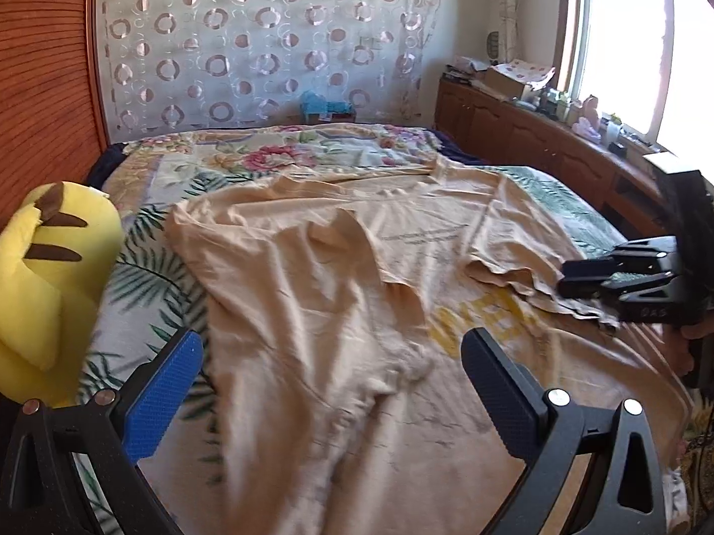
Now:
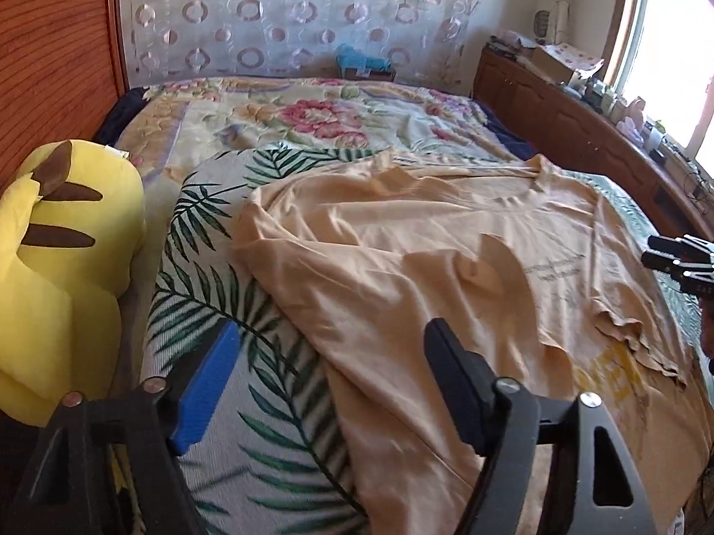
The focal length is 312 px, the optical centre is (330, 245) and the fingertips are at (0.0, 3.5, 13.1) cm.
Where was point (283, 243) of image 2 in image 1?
[189, 225]
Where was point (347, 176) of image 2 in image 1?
[248, 187]
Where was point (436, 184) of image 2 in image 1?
[320, 186]
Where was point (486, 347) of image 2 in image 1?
[325, 282]
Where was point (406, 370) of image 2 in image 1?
[254, 292]
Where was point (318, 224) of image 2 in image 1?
[220, 218]
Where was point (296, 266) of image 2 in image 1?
[195, 237]
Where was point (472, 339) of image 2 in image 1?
[311, 274]
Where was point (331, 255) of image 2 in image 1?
[218, 229]
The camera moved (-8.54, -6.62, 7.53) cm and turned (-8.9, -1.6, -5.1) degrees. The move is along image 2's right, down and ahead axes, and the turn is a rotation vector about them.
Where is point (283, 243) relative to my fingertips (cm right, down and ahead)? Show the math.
Same point in image 1: (189, 225)
Lens distortion: too large to triangulate
Depth by eye ≈ 17.3 cm
Right of the camera = (x − centre x) × depth / focal length = (283 − 330) × 17.3 / 312 = -2.6 cm
Down from the camera = (y − centre y) × depth / focal length = (243 − 245) × 17.3 / 312 = -0.1 cm
From the fingertips = (right, down, depth) − fingertips = (-2.6, -0.1, 17.3) − (0.0, 3.5, 13.1) = (-2.6, -3.6, 4.2) cm
Between the fingers? no
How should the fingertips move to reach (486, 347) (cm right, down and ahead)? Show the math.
Same point in image 1: (325, 282)
Lens distortion: too large to triangulate
Depth by eye ≈ 15.3 cm
Right of the camera ≈ 8.8 cm
Down from the camera ≈ 5.7 cm
From the fingertips = (right, down, depth) − fingertips = (8.8, 5.7, 15.3) − (0.0, 3.5, 13.1) = (8.8, 2.2, 2.2) cm
Between the fingers? no
